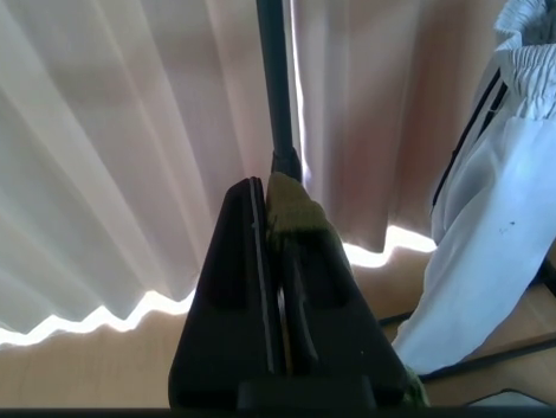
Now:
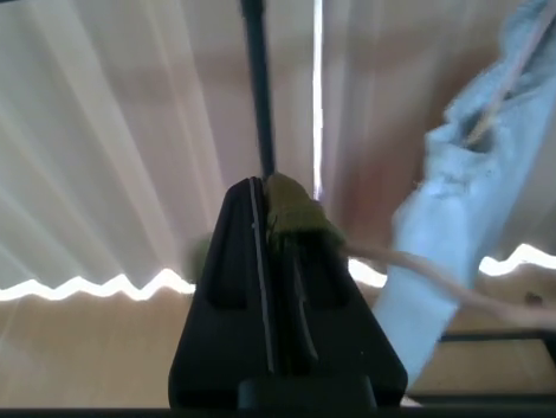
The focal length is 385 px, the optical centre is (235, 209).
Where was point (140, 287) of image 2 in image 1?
[124, 316]
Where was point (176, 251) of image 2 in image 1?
[161, 270]
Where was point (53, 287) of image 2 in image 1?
[26, 331]
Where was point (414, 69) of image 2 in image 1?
[393, 21]
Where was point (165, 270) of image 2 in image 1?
[149, 293]
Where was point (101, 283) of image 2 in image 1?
[79, 319]
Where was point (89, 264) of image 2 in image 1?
[63, 300]
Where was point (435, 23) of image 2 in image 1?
out of view
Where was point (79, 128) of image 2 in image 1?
[28, 146]
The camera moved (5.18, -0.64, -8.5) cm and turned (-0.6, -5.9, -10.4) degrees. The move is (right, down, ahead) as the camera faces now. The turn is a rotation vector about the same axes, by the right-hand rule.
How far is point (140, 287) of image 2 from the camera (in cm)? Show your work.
Match in image 1: (124, 316)
Lens distortion: small
Corrected for the turn = (124, 316) rotated by (0.6, 5.9, 10.4) degrees = (149, 291)
Disparity in x = 149 - 140 = 9 px, too small to triangulate
Depth: about 124.5 cm
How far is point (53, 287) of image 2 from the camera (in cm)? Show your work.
Match in image 1: (26, 331)
Lens distortion: small
Corrected for the turn = (26, 331) rotated by (0.6, 5.9, 10.4) degrees = (58, 286)
Disparity in x = 58 - 53 = 5 px, too small to triangulate
Depth: about 127.5 cm
